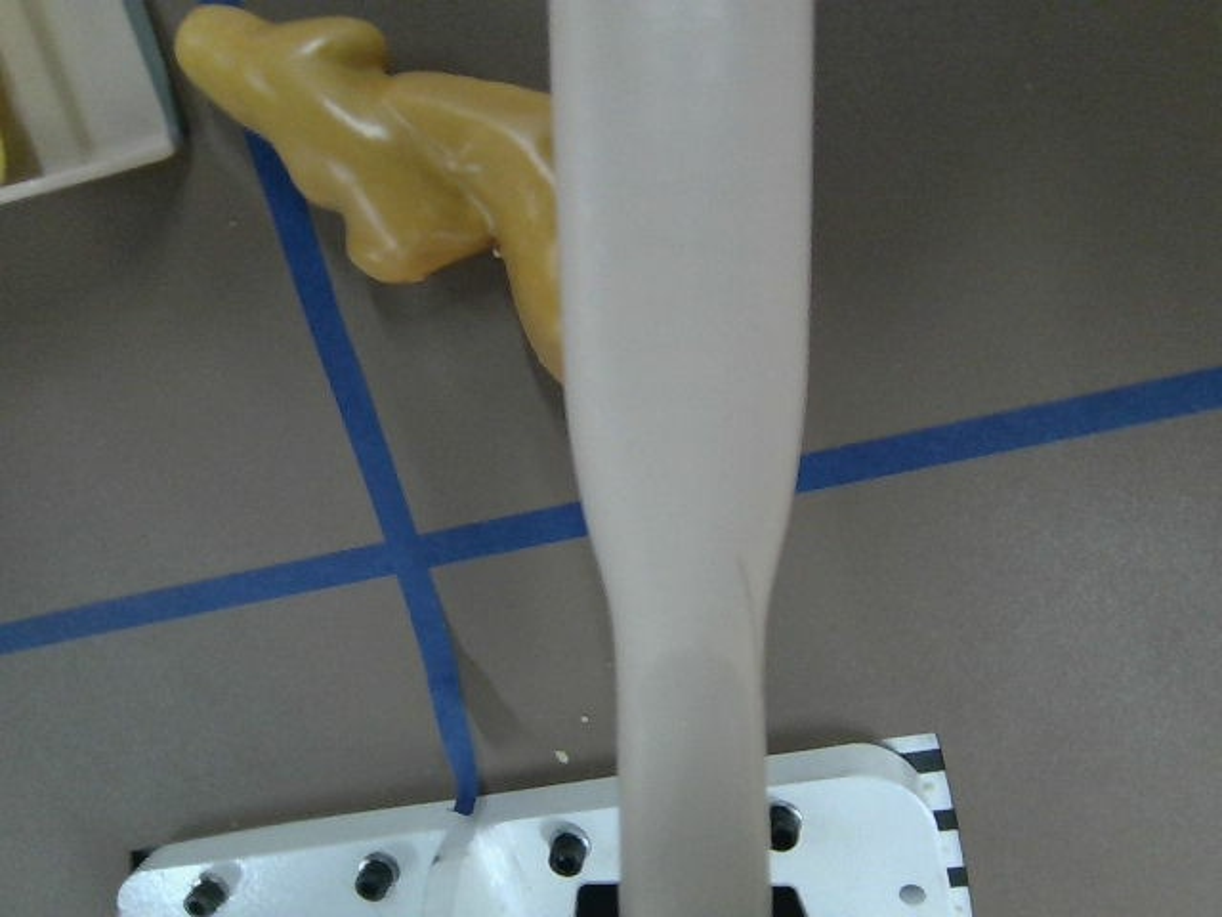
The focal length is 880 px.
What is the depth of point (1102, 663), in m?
0.225
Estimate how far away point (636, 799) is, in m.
0.120
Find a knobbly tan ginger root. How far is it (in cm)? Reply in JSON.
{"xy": [430, 163], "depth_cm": 18.9}
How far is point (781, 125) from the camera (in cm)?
11.3
